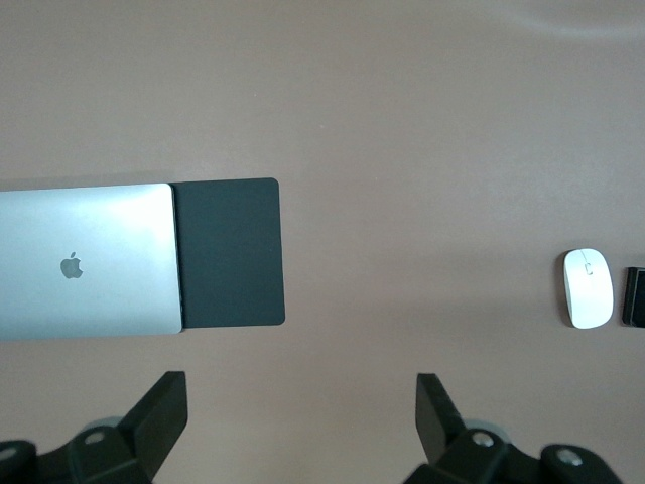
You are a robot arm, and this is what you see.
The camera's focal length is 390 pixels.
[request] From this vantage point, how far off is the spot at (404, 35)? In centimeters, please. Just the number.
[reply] 53.1
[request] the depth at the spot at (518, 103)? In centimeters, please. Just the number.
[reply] 53.6
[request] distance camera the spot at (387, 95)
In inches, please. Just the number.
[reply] 21.1
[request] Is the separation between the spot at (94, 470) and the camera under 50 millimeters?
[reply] No.
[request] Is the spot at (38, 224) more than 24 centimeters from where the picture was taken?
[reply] Yes.
